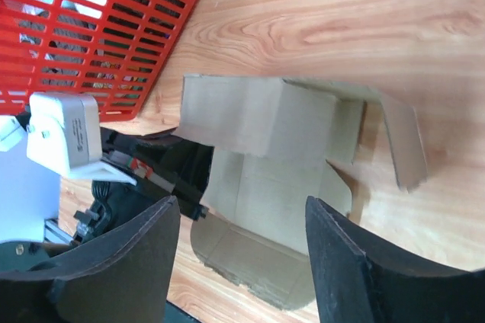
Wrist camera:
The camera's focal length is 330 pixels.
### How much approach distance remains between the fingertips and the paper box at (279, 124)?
8.7 centimeters

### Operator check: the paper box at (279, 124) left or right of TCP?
right

